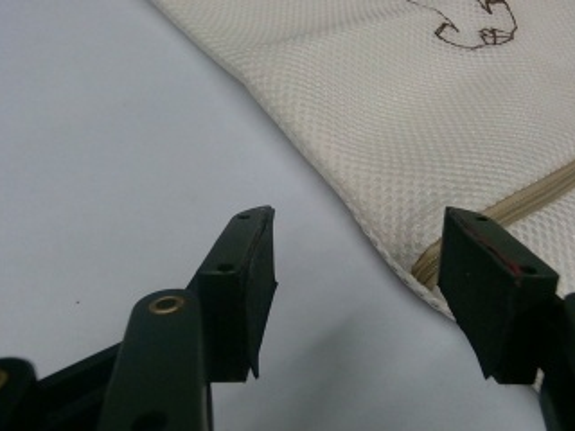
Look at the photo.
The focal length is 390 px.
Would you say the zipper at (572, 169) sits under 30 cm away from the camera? yep
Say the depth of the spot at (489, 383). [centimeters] 12.8 cm
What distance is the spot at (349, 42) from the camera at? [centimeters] 22.6 cm
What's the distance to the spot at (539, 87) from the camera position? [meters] 0.215 m
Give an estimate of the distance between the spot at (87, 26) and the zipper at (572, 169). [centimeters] 28.7 cm
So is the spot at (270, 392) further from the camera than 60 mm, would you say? yep
